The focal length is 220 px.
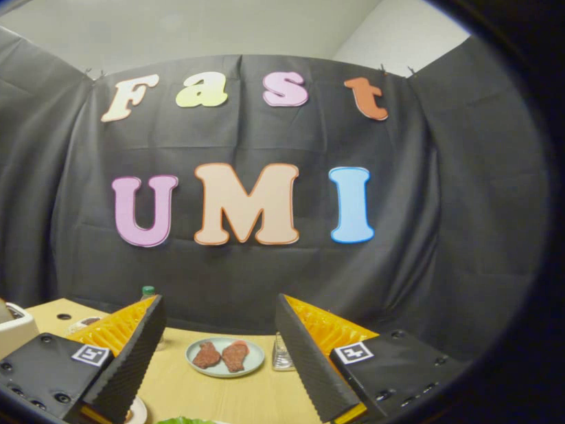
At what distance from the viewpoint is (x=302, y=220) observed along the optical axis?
0.764 meters

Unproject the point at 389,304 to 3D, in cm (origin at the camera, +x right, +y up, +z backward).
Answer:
(44.7, -40.3, -74.6)

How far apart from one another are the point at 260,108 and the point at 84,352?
36.57 inches

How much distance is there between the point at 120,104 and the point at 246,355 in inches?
51.04

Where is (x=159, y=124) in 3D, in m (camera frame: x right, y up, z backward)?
(-0.489, 0.430, -0.769)

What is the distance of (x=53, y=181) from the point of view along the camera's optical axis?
0.616 m

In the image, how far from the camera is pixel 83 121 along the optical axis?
0.720 metres

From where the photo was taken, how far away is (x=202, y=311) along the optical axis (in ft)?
2.323

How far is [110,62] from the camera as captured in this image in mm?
1199

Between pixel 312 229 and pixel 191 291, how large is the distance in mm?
495

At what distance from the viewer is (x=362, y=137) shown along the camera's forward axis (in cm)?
82.4

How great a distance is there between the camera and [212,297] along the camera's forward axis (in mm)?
716

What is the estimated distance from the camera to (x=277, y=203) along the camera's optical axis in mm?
759

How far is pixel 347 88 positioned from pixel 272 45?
1246 millimetres

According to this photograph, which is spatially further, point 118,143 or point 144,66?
point 144,66

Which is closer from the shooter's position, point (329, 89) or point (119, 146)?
point (119, 146)

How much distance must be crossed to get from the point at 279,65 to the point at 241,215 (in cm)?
82.5

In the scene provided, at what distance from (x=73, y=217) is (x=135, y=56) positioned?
1.882m

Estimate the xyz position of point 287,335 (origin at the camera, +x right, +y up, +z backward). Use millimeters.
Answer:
(8, -82, -115)

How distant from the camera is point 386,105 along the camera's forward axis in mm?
866
